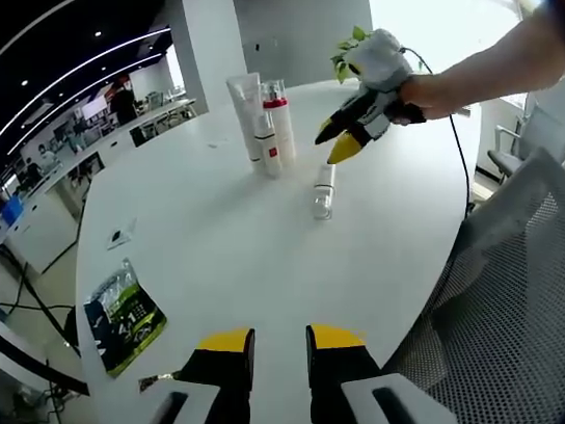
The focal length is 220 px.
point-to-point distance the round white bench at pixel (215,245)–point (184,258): 4.7cm
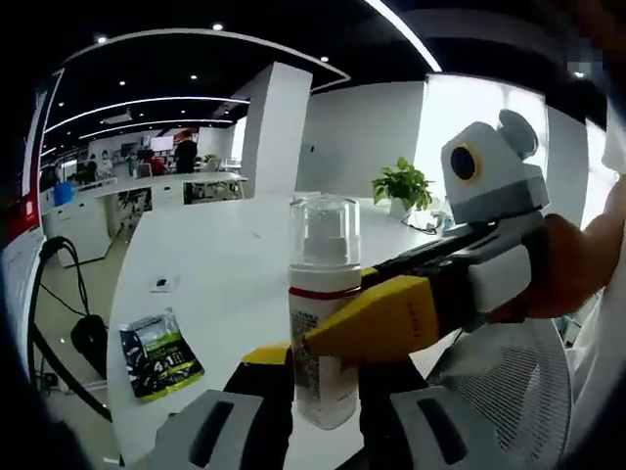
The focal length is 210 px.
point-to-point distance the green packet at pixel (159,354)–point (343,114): 367.0cm
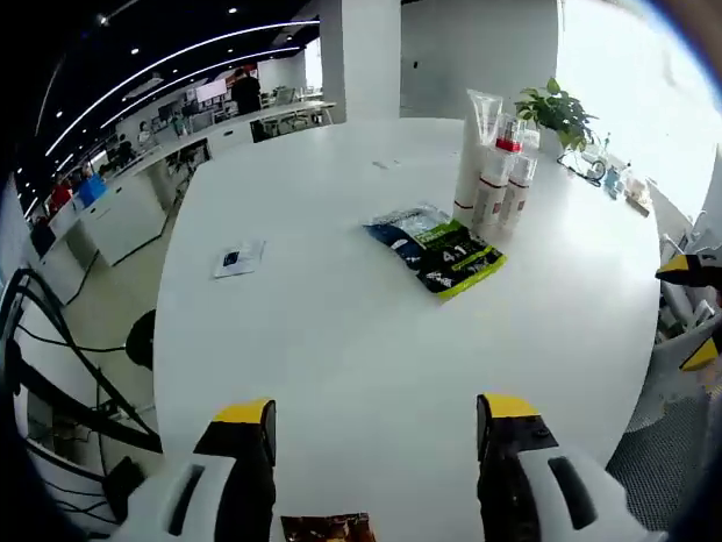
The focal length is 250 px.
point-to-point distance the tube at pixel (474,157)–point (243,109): 419.0cm
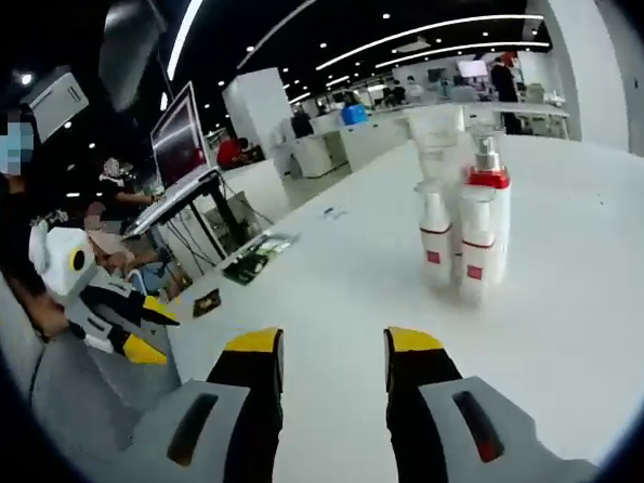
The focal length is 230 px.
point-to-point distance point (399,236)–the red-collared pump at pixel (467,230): 19.5cm
